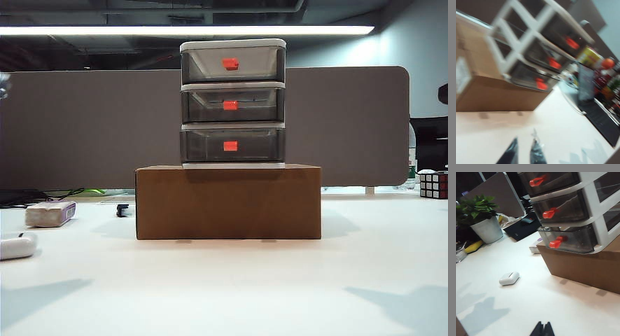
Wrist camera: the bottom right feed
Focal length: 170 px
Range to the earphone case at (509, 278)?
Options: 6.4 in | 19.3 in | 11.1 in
19.3 in
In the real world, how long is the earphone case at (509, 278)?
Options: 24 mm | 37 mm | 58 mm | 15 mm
58 mm
